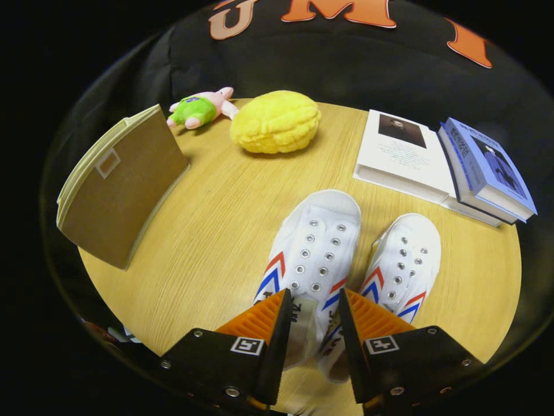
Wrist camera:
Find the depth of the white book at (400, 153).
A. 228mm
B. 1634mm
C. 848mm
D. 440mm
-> A
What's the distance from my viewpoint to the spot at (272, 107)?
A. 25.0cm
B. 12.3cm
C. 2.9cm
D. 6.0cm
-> A
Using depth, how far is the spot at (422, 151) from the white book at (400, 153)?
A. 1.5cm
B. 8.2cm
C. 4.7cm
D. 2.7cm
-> C
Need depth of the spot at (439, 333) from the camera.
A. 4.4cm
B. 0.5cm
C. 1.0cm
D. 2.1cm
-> A
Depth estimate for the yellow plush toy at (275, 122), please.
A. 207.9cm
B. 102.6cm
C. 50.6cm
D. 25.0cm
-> D
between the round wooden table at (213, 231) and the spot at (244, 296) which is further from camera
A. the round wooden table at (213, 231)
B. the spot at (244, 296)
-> A
